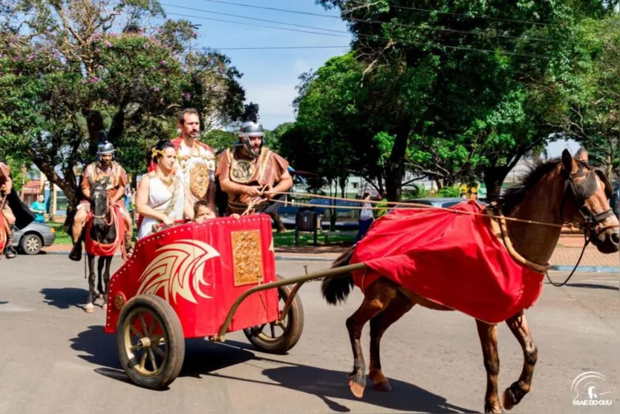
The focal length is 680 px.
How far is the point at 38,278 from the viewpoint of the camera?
1365 centimetres

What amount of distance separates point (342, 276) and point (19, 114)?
19.5m

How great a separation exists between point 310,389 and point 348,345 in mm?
1919

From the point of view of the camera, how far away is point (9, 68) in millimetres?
22453

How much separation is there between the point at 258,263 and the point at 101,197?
4.43 metres

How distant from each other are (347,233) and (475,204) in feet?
77.2

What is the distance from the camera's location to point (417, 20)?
18047 mm

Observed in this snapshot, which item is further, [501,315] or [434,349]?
[434,349]

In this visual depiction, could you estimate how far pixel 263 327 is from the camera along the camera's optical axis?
736 centimetres

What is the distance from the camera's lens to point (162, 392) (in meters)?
5.84

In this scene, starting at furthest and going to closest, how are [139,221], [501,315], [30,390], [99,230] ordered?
1. [99,230]
2. [139,221]
3. [30,390]
4. [501,315]

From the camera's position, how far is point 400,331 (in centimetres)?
862

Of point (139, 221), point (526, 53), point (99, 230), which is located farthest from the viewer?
point (526, 53)

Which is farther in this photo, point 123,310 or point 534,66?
point 534,66

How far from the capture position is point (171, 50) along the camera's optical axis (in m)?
24.0

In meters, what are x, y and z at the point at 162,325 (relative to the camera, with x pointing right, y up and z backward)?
(-1.26, -1.01, -5.81)

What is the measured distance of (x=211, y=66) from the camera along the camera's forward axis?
25.1m

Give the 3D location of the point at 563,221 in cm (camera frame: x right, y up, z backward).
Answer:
(181, -10, -488)

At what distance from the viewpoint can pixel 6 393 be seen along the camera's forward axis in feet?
18.7

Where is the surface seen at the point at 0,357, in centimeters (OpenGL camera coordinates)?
(-317, -154, -699)

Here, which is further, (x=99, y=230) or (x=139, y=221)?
(x=99, y=230)

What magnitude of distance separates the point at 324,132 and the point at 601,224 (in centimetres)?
2912

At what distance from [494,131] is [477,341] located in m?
26.6
